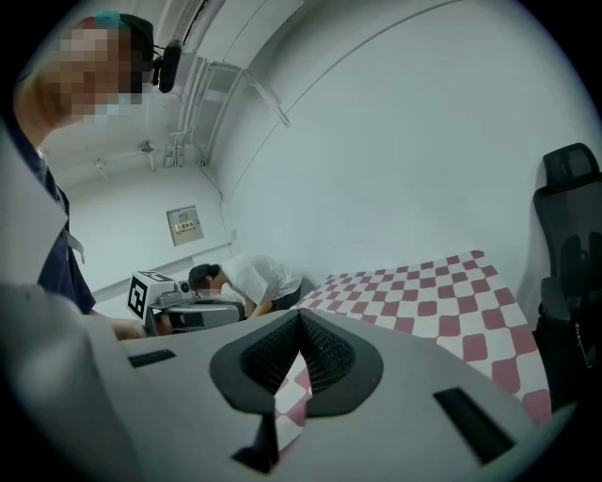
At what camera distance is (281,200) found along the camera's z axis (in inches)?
48.99

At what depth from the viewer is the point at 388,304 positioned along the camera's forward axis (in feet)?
1.616

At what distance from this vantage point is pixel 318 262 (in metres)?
1.161

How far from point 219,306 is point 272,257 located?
1483 millimetres

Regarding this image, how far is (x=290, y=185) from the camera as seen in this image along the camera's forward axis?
113.2 centimetres

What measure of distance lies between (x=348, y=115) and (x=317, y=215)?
2.283ft

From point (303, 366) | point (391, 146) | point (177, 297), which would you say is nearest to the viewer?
point (177, 297)

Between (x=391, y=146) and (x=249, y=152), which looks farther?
(x=249, y=152)

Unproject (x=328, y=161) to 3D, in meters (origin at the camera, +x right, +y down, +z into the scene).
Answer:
(0.185, -0.512, 0.852)

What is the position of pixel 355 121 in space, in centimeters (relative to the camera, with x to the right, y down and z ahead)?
(32.0, -68.9, 65.9)

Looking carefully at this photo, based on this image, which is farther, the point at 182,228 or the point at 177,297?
the point at 182,228

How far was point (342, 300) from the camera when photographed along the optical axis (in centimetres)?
67.6

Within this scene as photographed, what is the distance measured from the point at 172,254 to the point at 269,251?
4.752ft

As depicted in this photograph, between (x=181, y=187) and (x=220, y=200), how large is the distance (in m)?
0.692

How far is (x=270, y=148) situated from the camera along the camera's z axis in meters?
1.158

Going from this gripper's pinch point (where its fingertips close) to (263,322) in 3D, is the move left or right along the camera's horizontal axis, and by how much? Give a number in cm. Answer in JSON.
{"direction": "left", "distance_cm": 1.9}

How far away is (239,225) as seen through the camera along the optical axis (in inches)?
78.39

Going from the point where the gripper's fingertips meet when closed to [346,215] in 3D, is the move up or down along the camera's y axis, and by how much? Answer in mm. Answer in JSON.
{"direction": "up", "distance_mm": 211}

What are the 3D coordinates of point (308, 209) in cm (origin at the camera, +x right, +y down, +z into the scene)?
(5.9, -23.3, 108.3)

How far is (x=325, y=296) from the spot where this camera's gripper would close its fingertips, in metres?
0.771

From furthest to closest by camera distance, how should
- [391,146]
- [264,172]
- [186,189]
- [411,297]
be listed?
[186,189] → [264,172] → [391,146] → [411,297]

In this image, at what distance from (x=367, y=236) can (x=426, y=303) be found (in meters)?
0.514

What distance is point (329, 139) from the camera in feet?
2.621

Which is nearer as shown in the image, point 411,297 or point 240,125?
point 411,297

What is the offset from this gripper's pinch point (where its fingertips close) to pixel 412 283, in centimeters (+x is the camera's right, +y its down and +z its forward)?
(51.6, 14.9, 42.4)

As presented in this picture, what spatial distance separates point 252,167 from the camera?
140.4 centimetres

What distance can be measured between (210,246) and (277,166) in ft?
5.336
